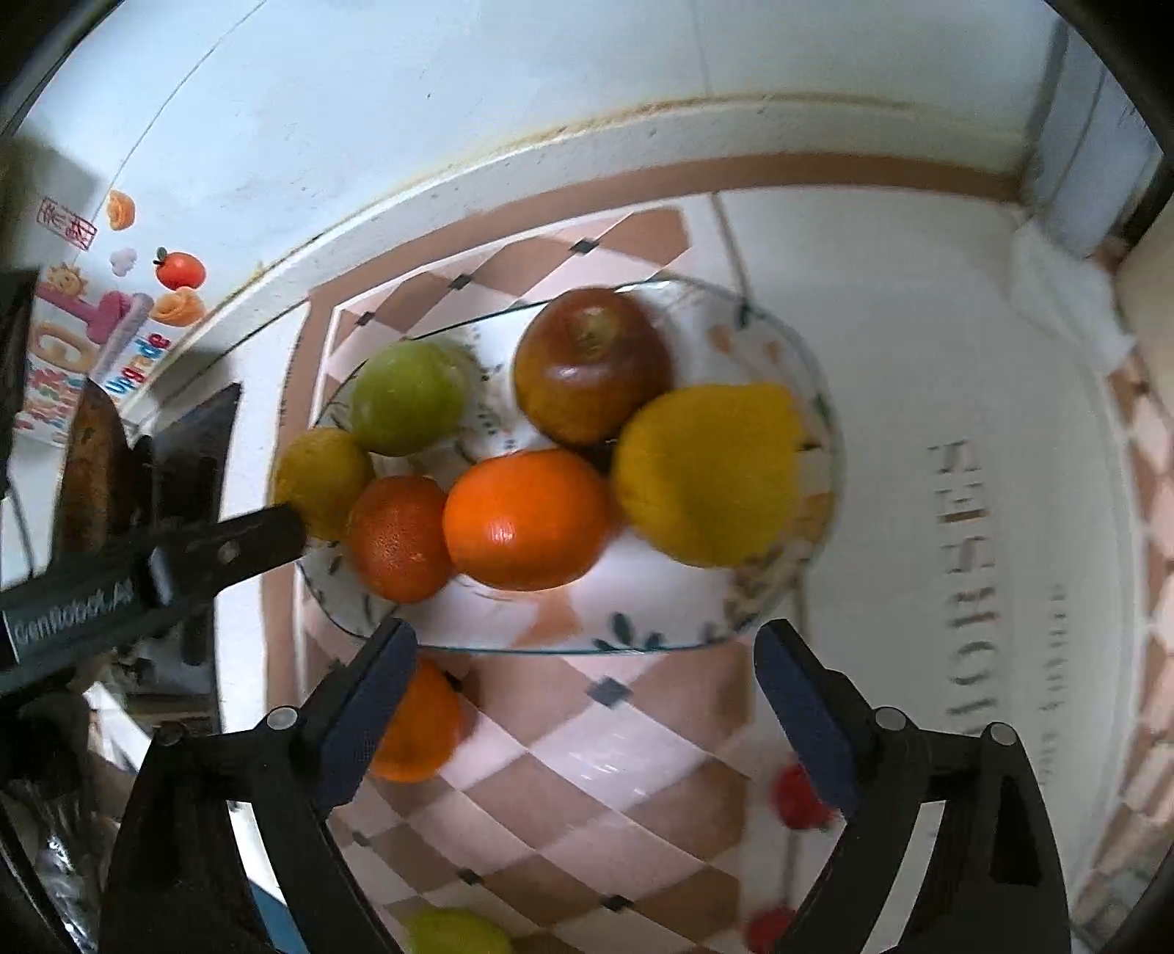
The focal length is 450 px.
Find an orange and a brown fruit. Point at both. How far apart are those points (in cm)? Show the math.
Orange: pixel (527, 521), depth ≈ 14.2 cm
Brown fruit: pixel (593, 359), depth ≈ 14.8 cm
Difference across the image ≈ 5.8 cm
Depth difference = 14.8 - 14.2 = 0.6 cm
Total distance = √(difference across the image² + depth difference²) = √(5.8² + 0.6²) = 5.8 cm
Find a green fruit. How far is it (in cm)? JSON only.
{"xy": [409, 392], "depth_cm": 18.3}
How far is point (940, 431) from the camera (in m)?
0.161
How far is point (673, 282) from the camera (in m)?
0.184
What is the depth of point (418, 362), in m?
0.185
